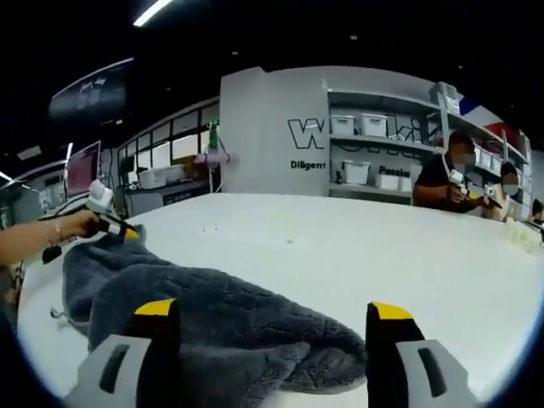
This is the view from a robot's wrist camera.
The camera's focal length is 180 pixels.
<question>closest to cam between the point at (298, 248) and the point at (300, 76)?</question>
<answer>The point at (298, 248).</answer>
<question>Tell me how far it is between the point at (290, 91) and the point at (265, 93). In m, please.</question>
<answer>0.39 m.</answer>
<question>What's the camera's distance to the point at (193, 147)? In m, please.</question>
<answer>3.55 m.</answer>
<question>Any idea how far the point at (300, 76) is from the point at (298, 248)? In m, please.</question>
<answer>2.84 m.</answer>
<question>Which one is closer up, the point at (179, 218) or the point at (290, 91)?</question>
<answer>The point at (179, 218).</answer>
